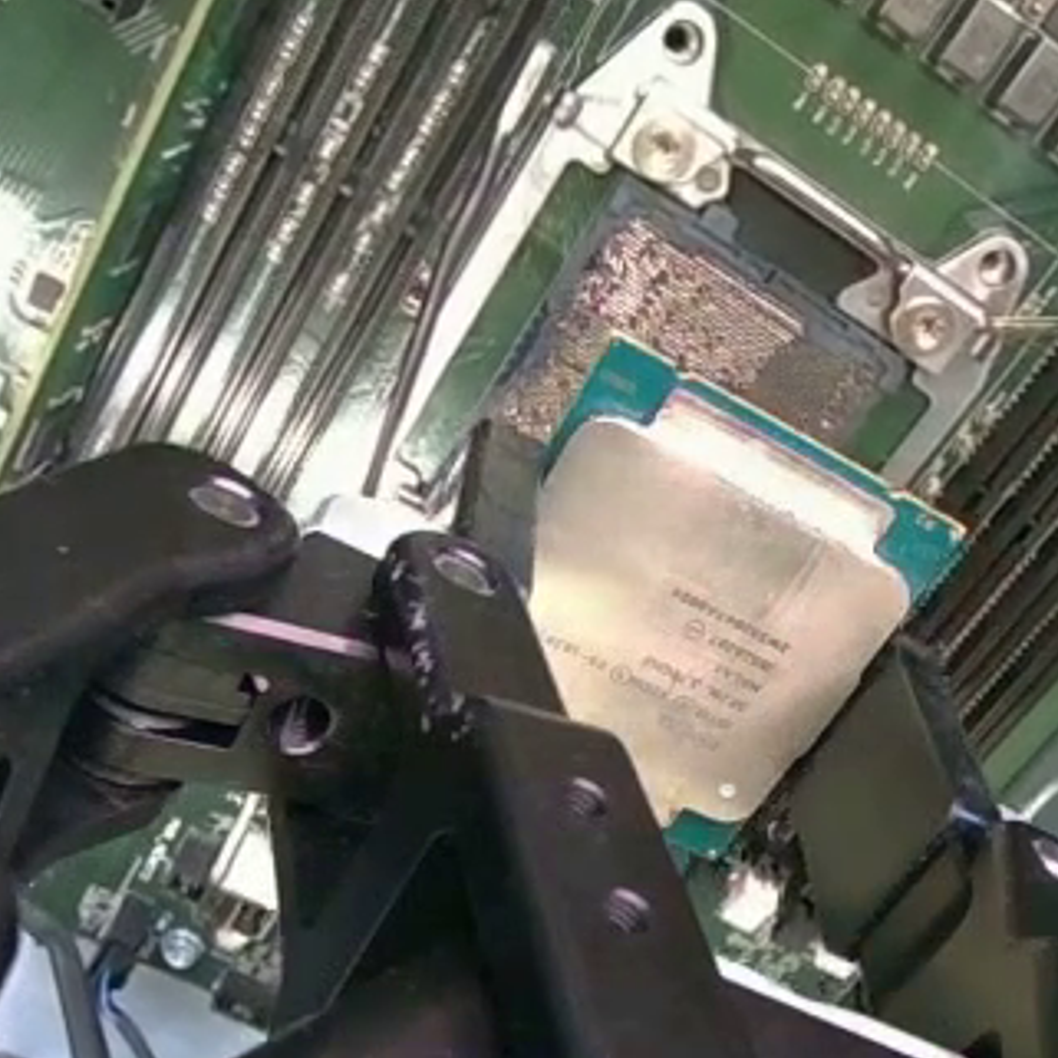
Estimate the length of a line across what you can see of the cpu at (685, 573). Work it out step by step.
Actual size ≈ 4.4 cm
Opposite edges: (545, 461), (843, 701)
Size in the image = √((843 - 545)² + (701 - 461)²) = 383 px
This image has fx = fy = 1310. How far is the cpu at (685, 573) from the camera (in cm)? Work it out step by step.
Depth = focal length × actual size / size in the image = 1310 × 4.4 / 383 = 15.0 cm
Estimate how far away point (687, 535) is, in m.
0.139
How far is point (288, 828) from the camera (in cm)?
10.7
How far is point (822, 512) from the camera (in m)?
0.139
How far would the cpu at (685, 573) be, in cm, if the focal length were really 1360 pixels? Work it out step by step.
Depth = focal length × actual size / size in the image = 1360 × 4.4 / 383 = 15.6 cm
